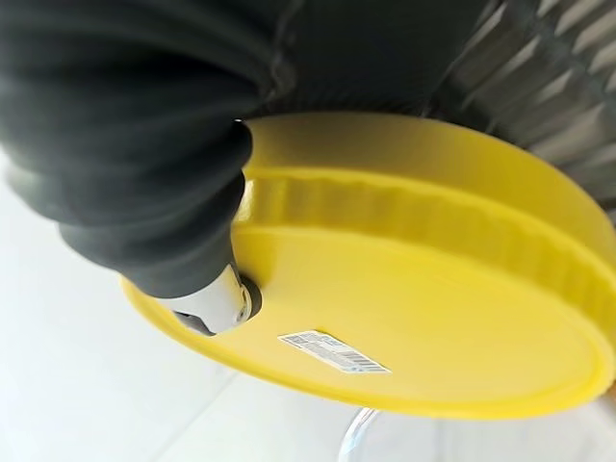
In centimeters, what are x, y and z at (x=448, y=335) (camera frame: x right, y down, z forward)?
(6.5, 3.7, 12.7)

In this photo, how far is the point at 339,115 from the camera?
0.087 metres

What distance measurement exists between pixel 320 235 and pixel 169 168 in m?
0.043

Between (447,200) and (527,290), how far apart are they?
31 mm

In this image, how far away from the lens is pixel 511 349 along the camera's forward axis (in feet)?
0.406

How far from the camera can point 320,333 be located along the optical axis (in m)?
0.162

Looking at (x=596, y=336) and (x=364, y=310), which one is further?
(x=364, y=310)

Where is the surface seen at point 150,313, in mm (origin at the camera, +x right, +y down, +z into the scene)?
(-77, 36, 164)

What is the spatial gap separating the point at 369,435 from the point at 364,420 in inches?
1.02

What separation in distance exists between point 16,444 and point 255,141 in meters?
0.553

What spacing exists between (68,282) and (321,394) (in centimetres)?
34.8

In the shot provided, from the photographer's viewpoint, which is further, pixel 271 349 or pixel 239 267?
pixel 271 349

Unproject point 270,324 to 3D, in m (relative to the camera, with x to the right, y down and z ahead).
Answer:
(-0.013, 0.044, 0.168)

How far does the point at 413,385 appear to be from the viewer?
7.14 inches

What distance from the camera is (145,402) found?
40.7cm

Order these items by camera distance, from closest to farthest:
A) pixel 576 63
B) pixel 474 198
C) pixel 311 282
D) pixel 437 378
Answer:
pixel 474 198, pixel 311 282, pixel 437 378, pixel 576 63

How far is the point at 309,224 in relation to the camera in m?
0.082

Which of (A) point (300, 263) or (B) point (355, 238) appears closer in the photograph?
(B) point (355, 238)

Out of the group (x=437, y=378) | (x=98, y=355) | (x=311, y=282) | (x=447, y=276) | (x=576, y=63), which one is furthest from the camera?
(x=98, y=355)

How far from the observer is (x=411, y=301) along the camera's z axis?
11.4cm

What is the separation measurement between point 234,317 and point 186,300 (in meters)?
0.026

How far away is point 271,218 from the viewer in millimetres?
86

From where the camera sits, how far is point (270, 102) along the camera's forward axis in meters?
0.086
